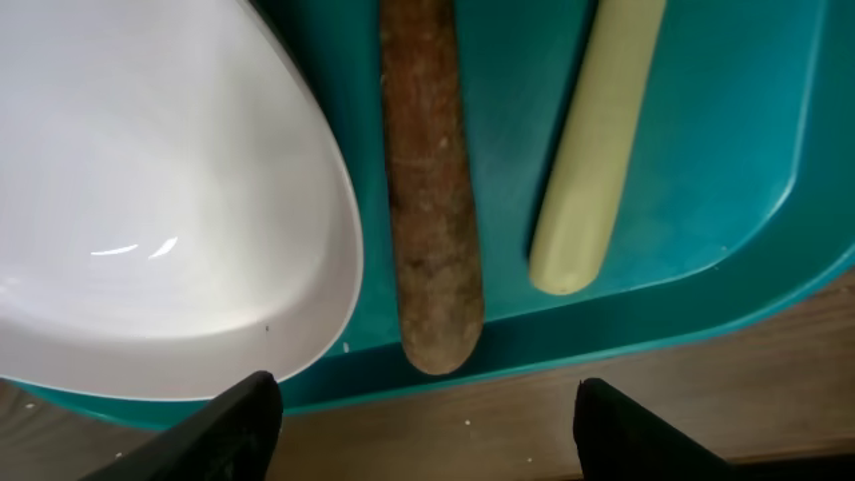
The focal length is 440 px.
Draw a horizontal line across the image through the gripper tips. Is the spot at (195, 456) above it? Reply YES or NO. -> NO.
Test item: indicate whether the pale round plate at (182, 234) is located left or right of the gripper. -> It's left for the pale round plate.
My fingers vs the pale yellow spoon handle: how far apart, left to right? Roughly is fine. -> Estimate: 0.04 meters right.
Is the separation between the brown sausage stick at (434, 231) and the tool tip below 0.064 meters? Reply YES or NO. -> YES
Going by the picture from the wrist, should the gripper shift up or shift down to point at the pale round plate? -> Up from the camera's view.
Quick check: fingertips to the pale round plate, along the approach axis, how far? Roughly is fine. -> The pale round plate: 0.05 meters.
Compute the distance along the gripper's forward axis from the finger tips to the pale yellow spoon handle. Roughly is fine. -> 0.03 meters in the pointing direction.
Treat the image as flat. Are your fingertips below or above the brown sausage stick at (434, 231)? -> The fingertips appear below the brown sausage stick at (434, 231) in the image.
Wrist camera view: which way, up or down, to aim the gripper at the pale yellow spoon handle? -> It has to go up to point at the pale yellow spoon handle.
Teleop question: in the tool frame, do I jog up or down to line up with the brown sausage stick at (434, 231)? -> For pointing at the brown sausage stick at (434, 231), the required vertical shift in gripper coordinates is up.
